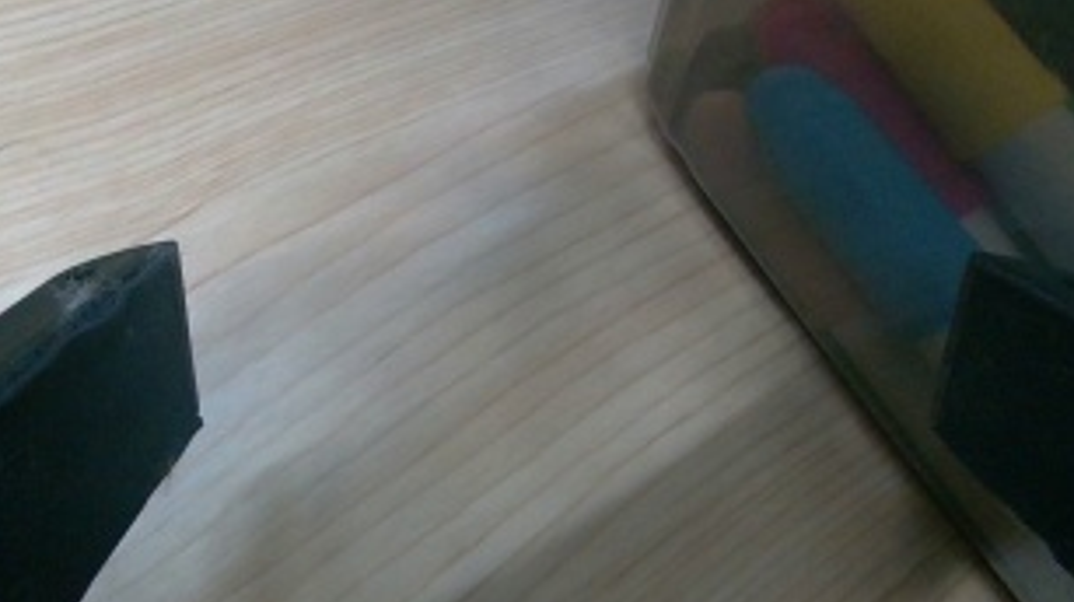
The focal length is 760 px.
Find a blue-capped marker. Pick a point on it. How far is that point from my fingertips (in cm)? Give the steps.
Where the fingertips would meet: pixel (562, 292), depth ~ 11.2 cm
Blue-capped marker: pixel (893, 232), depth ~ 11.1 cm
Ahead = object depth - fingertip depth = 11.1 - 11.2 = -0.1 cm
Right of the fingertips ~ 4.9 cm
Down from the fingertips ~ -0.9 cm
Total distance = sqrt(ahead**2 + right**2 + down**2) = sqrt((-0.1)**2 + 4.9**2 + (-0.9)**2) = 5.0 cm
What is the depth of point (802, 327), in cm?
13.8
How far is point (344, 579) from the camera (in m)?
0.110
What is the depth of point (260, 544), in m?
0.111
